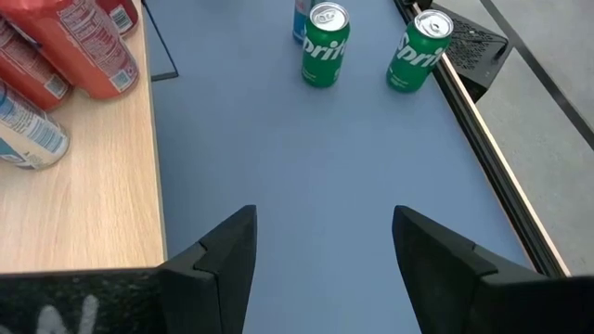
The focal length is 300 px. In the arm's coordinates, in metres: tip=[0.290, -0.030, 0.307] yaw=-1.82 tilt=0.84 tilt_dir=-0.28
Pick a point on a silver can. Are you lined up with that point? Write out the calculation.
Silver can: at (33, 137)
Spot straight below the gripper: (302, 293)
Offset right in the picture: about -0.230 m
Offset up in the picture: about 0.104 m
Picture right, in the arm's axes = (cos(yaw), sin(yaw)) = (cos(-1.82), sin(-1.82)) = (-0.247, -0.969)
Picture up, in the arm's axes = (-sin(yaw), cos(yaw)) = (0.969, -0.247)
Move = offset right * picture right + offset up * picture up = -0.230 * (-0.247, -0.969) + 0.104 * (0.969, -0.247) = (0.158, 0.197) m
New position = tip + move = (0.290, -0.030) + (0.158, 0.197) = (0.448, 0.167) m
Distance to move = sqrt(0.158^2 + 0.197^2) = 0.253 m
Lined up (within 0.02 m)? 0.253 >= 0.02, so no
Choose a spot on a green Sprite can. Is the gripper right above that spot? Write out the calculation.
Green Sprite can: at (327, 24)
Spot straight below the gripper: (302, 293)
Offset right in the picture: about 0.031 m
Offset up in the picture: about 0.330 m
Picture right, in the arm's axes = (cos(yaw), sin(yaw)) = (cos(-1.82), sin(-1.82)) = (-0.247, -0.969)
Picture up, in the arm's axes = (-sin(yaw), cos(yaw)) = (0.969, -0.247)
Move = offset right * picture right + offset up * picture up = 0.031 * (-0.247, -0.969) + 0.330 * (0.969, -0.247) = (0.312, -0.112) m
New position = tip + move = (0.290, -0.030) + (0.312, -0.112) = (0.602, -0.142) m
Distance to move = sqrt(0.312^2 + (-0.112)^2) = 0.331 m
Lined up (within 0.02 m)? 0.331 >= 0.02, so no
